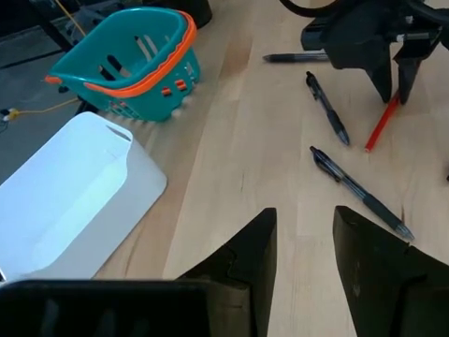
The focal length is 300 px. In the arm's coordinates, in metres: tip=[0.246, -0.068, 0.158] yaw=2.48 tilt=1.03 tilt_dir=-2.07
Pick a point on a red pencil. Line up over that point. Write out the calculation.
Red pencil: pixel (394, 102)
Where the gripper would land: (339, 323)
Error right in the image: about 0.092 m
Error up in the image: about 0.220 m
Image right, in the arm's axes = (cos(yaw), sin(yaw)) = (cos(2.48), sin(2.48)) = (-0.789, 0.614)
Image up, in the arm's axes = (-sin(yaw), cos(yaw)) = (-0.614, -0.789)
Move = error right * image right + error up * image up = 0.092 * (-0.789, 0.614) + 0.220 * (-0.614, -0.789) = (-0.208, -0.117) m
Target = tip + move = (0.246, -0.068) + (-0.208, -0.117) = (0.038, -0.185) m
Length of the move = sqrt((-0.208)^2 + (-0.117)^2) = 0.239 m
Lined up before moving (within 0.02 m)? 0.239 >= 0.02, so no
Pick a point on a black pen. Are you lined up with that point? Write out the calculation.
Black pen: pixel (317, 92)
Where the gripper would land: (339, 323)
Error right in the image: about 0.009 m (measured parallel to the ground, though from here the point appears left of the landing spot)
Error up in the image: about 0.265 m
Image right, in the arm's axes = (cos(yaw), sin(yaw)) = (cos(2.48), sin(2.48)) = (-0.789, 0.614)
Image up, in the arm's axes = (-sin(yaw), cos(yaw)) = (-0.614, -0.789)
Move = error right * image right + error up * image up = 0.009 * (-0.789, 0.614) + 0.265 * (-0.614, -0.789) = (-0.170, -0.204) m
Target = tip + move = (0.246, -0.068) + (-0.170, -0.204) = (0.076, -0.272) m
Length of the move = sqrt((-0.170)^2 + (-0.204)^2) = 0.266 m
Lined up (within 0.02 m)? 0.266 >= 0.02, so no
